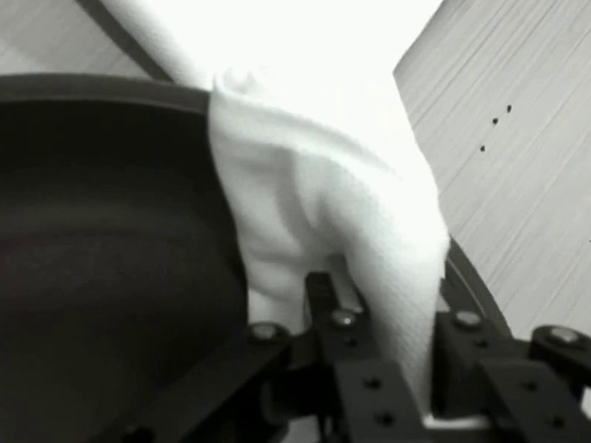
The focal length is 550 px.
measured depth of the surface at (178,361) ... 0.21 m.
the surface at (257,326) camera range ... 0.12 m.
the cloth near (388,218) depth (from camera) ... 0.14 m.
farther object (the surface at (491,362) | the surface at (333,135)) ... The surface at (333,135).
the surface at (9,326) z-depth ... 0.18 m.
